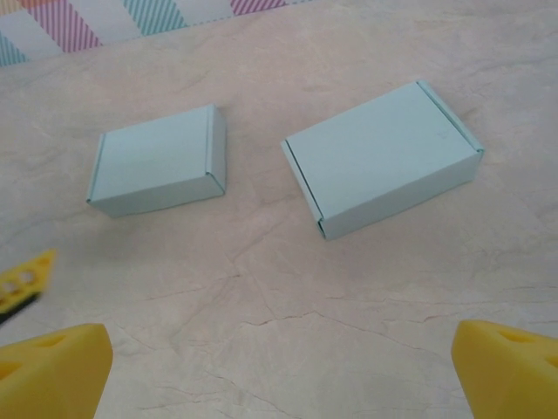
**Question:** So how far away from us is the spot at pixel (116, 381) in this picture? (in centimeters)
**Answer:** about 32.1cm

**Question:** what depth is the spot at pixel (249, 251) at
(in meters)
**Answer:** about 0.347m

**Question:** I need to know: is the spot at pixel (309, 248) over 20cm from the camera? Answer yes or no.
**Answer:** yes

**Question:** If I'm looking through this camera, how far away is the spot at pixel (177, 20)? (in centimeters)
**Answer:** about 57.5cm

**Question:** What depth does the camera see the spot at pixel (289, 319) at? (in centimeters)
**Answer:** about 30.6cm

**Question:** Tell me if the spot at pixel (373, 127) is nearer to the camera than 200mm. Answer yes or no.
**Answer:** no

